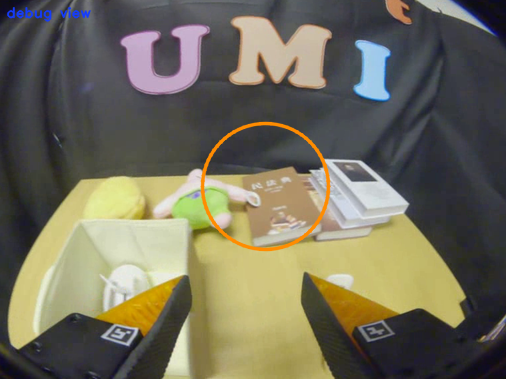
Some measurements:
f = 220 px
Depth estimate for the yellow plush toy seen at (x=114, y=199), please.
That's 47.0 centimetres.
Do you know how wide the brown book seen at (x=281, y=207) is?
That'd be about 16.6 centimetres.
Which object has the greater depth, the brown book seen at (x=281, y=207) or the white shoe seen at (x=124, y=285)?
Looks like the brown book.
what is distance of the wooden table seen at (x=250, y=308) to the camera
About 35.8 centimetres from the camera.
